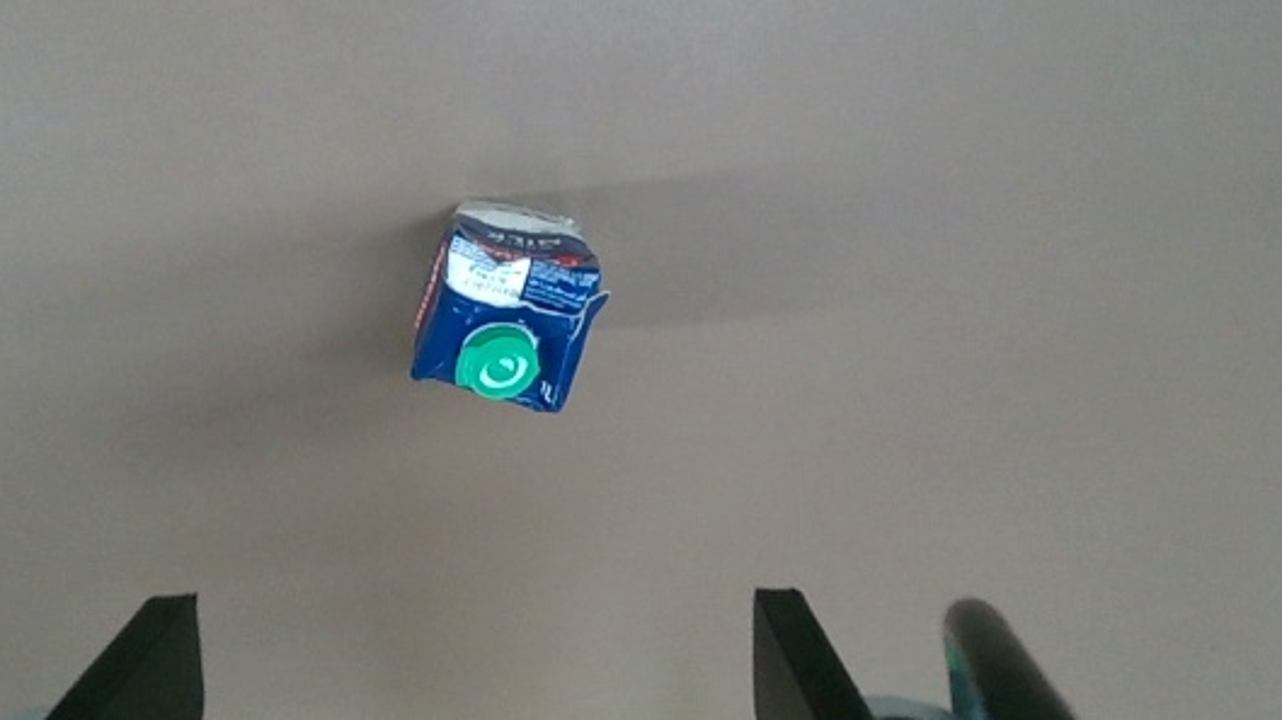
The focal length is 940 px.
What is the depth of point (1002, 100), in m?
0.561
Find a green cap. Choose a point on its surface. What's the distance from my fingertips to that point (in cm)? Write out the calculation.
Where the fingertips would meet: pixel (477, 607), depth ≈ 16.4 cm
Green cap: pixel (498, 360), depth ≈ 39.1 cm
Ahead = object depth − fingertip depth = 39.1 − 16.4 = 22.7 cm
Right of the fingertips ≈ -0.6 cm
Down from the fingertips ≈ -2.1 cm
Distance = √(ahead² + right² + down²) = √(22.7² + (-0.6)² + (-2.1)²) = 22.8 cm
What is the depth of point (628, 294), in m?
0.588
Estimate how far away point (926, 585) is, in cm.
63.1
